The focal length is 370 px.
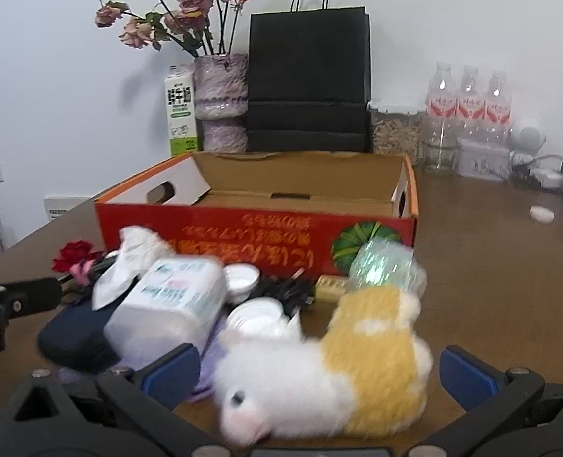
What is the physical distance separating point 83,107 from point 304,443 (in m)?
1.204

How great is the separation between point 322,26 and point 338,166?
1.150 feet

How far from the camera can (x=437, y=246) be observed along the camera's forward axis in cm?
38.2

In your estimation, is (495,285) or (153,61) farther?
(153,61)

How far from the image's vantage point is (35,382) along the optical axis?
7.1cm

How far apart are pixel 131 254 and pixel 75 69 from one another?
1.067 meters

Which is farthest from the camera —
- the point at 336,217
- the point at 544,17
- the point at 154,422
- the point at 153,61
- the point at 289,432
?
the point at 153,61

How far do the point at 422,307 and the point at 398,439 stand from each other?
134 mm

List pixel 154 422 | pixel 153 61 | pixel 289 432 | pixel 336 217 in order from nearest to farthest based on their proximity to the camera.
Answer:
1. pixel 154 422
2. pixel 289 432
3. pixel 336 217
4. pixel 153 61

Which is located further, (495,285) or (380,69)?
(380,69)

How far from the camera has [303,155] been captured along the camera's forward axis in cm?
50.6

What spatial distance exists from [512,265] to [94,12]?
4.046 ft

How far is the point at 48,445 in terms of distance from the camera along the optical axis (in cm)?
4.9

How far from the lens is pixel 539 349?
21.9cm

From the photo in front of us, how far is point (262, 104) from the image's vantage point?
29.54 inches

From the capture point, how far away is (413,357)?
0.163 meters

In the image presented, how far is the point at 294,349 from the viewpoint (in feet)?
0.599

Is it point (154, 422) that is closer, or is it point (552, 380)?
point (154, 422)

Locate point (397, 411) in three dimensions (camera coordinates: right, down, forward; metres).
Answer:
(0.056, 0.090, 0.159)

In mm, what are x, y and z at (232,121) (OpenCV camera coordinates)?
(-111, -239, 796)

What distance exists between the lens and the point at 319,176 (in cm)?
51.2

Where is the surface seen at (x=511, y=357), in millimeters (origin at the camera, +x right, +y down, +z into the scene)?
(166, 92, 218)

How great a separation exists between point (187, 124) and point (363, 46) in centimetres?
44.0
